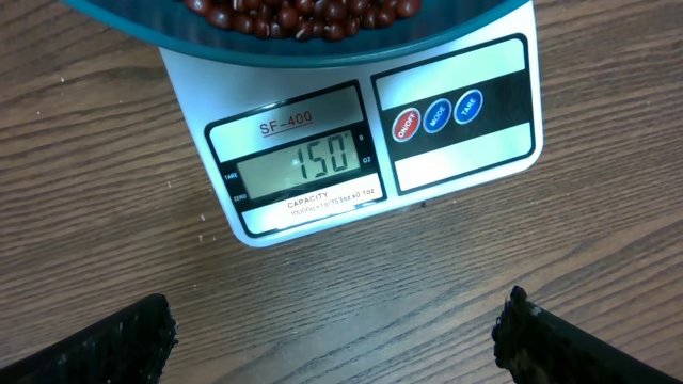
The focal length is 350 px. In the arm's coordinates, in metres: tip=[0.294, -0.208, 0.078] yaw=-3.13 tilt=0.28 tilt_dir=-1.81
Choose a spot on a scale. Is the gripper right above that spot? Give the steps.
Scale: at (335, 143)
Spot straight below the gripper: (330, 233)
Error right in the picture ≈ 0.003 m
Error up in the picture ≈ 0.044 m
Picture right, in the arm's axes = (cos(yaw), sin(yaw)) = (cos(-3.13), sin(-3.13)) = (-1.000, -0.012)
Picture up, in the arm's axes = (-sin(yaw), cos(yaw)) = (0.012, -1.000)
Move = error right × picture right + error up × picture up = 0.003 × (-1.000, -0.012) + 0.044 × (0.012, -1.000) = (-0.002, -0.044) m
Target = tip + move = (0.294, -0.208) + (-0.002, -0.044) = (0.292, -0.252) m
Length of the move = √((-0.002)² + (-0.044)²) = 0.044 m
Lined up (within 0.02 m)? 0.044 ≥ 0.02, so no
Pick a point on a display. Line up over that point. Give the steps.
Display: at (318, 159)
Spot straight below the gripper: (330, 233)
Error right in the picture ≈ -0.006 m
Error up in the picture ≈ 0.037 m
Picture right, in the arm's axes = (cos(yaw), sin(yaw)) = (cos(-3.13), sin(-3.13)) = (-1.000, -0.012)
Picture up, in the arm's axes = (-sin(yaw), cos(yaw)) = (0.012, -1.000)
Move = error right × picture right + error up × picture up = -0.006 × (-1.000, -0.012) + 0.037 × (0.012, -1.000) = (0.006, -0.037) m
Target = tip + move = (0.294, -0.208) + (0.006, -0.037) = (0.300, -0.245) m
Length of the move = √(0.006² + (-0.037)²) = 0.037 m
Already lined up (within 0.02 m)? 0.037 ≥ 0.02, so no
